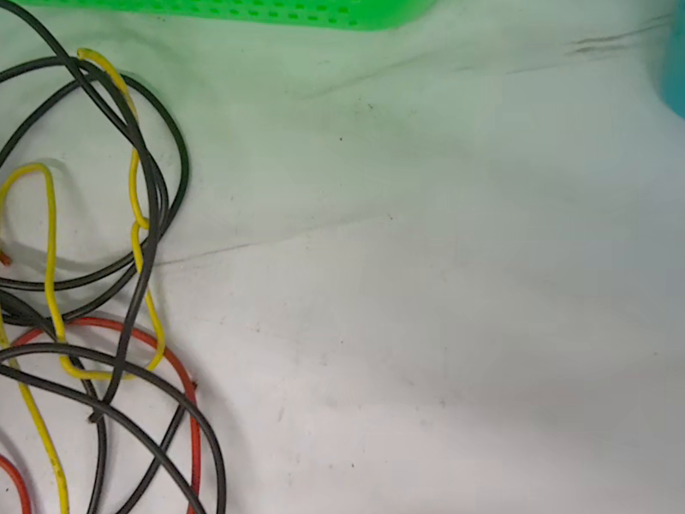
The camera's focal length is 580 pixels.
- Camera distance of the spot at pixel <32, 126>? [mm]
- about 222mm
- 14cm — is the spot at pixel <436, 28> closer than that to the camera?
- no
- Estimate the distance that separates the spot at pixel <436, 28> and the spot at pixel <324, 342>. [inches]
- about 5in
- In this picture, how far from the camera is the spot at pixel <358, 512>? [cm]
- about 20cm
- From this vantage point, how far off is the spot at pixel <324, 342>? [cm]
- about 21cm
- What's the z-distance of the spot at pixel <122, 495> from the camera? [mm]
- about 202mm
